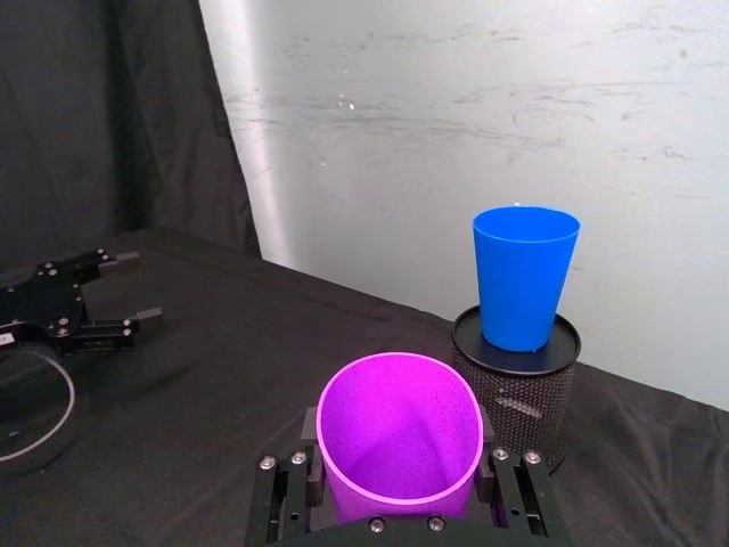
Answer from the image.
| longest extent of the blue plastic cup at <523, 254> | 0.096 metres |
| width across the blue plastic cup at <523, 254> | 0.050 metres |
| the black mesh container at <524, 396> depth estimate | 0.279 metres |
